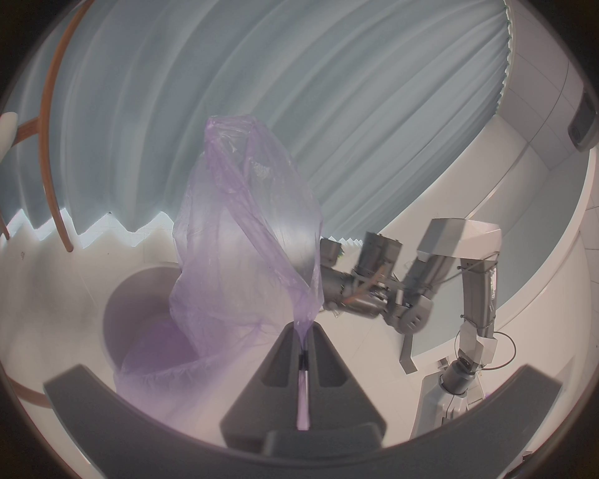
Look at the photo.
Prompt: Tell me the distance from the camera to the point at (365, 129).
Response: Estimated at 21.1 in.

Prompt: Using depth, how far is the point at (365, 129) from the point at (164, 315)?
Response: Around 36.3 in.

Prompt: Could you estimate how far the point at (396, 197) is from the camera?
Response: Roughly 48.9 in from the viewpoint.

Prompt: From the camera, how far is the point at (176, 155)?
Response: The camera is 14.4 in from the point at (176, 155).

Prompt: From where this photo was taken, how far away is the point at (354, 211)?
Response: Somewhere near 42.7 in.

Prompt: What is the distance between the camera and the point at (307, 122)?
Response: Its depth is about 16.8 in.

